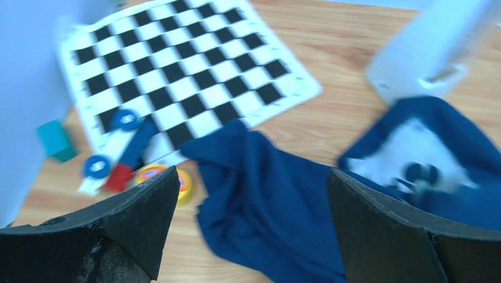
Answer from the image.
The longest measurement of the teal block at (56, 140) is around 2.2 in.
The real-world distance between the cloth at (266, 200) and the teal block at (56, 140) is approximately 10.8 in.
